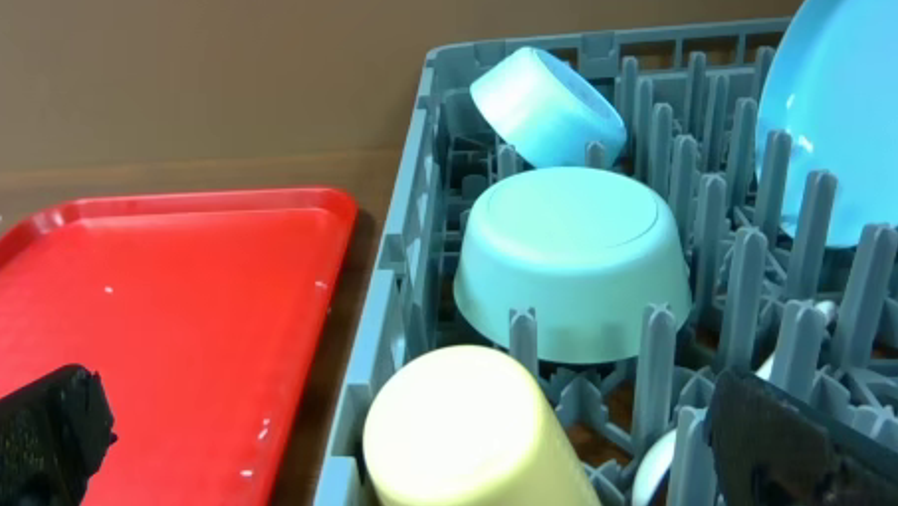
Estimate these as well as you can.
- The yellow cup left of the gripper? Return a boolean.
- false
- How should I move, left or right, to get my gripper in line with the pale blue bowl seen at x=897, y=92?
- right
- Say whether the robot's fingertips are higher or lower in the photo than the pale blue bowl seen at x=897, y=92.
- lower
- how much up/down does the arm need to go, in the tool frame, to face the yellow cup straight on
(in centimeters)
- down: 6.8cm
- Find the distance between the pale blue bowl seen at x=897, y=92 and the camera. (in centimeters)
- roughly 34.8cm
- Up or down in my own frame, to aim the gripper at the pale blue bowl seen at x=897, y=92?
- down
